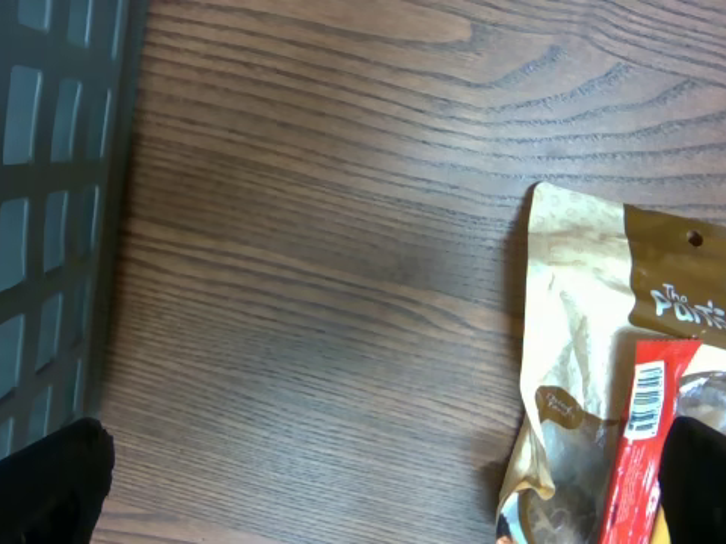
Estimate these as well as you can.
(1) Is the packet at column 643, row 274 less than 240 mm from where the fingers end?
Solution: yes
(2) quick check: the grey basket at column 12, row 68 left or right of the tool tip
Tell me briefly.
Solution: Easy: left.
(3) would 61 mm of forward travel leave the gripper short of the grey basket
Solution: yes
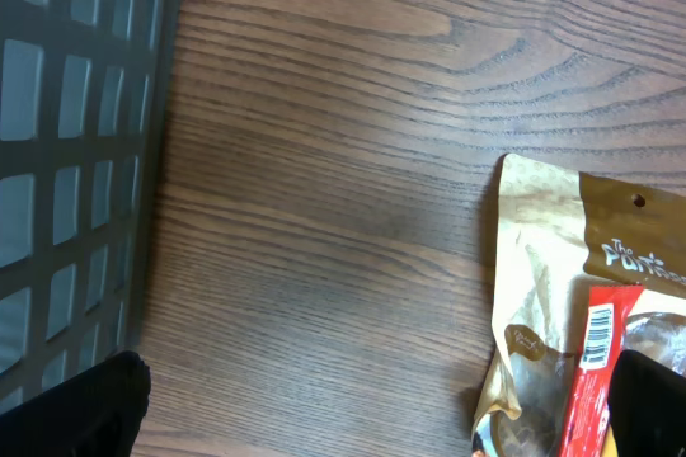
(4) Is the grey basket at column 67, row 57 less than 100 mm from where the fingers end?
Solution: no
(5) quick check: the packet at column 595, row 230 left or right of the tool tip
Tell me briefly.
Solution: Easy: right.
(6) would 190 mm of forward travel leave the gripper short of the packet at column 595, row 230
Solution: no
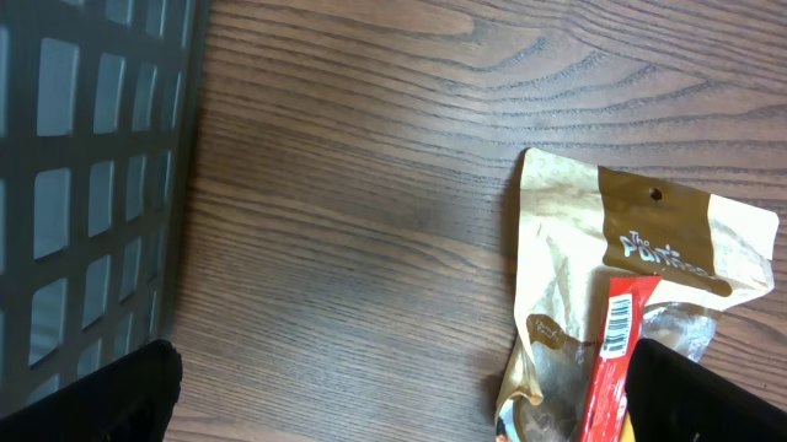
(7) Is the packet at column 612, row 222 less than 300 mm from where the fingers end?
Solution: yes
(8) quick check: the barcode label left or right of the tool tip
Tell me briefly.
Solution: Easy: right.
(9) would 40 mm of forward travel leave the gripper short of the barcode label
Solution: yes
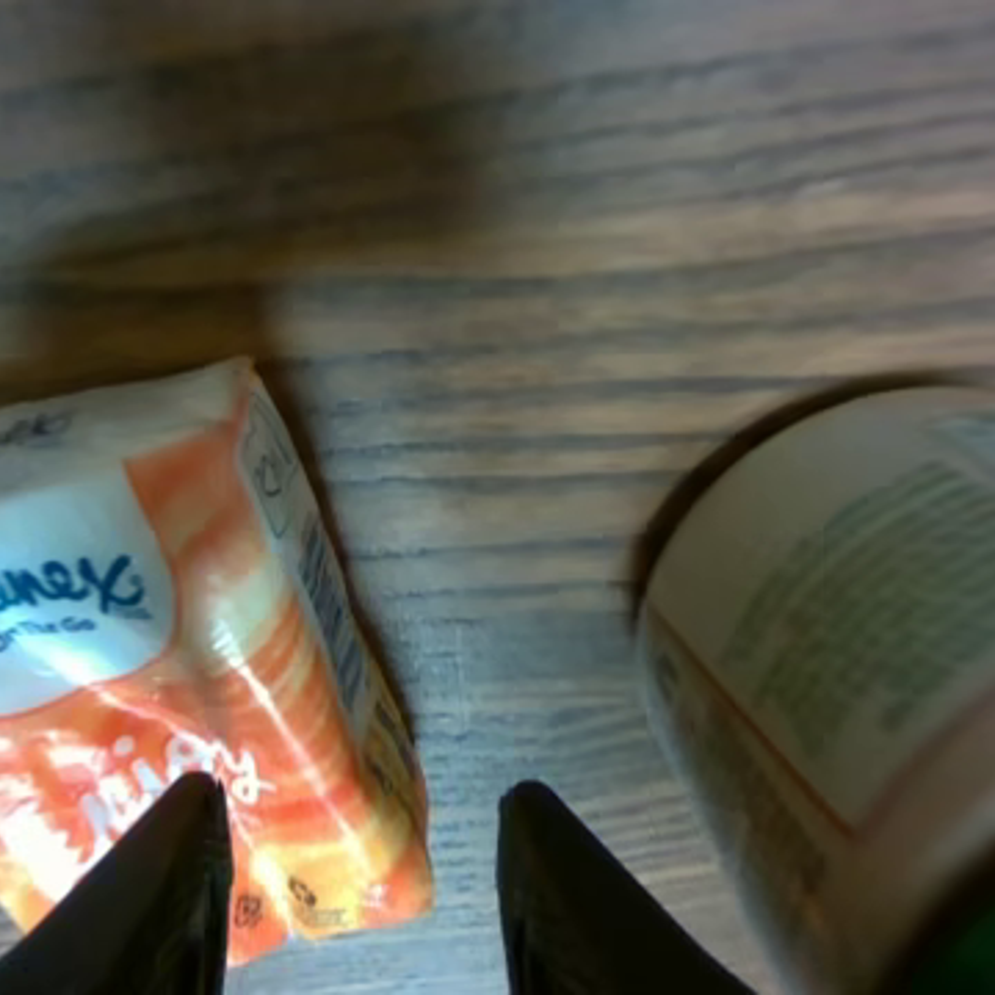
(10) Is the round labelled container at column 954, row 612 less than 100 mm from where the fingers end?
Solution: yes
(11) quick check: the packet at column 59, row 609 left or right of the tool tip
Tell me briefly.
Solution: Easy: left.
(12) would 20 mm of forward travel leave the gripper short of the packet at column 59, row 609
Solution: no
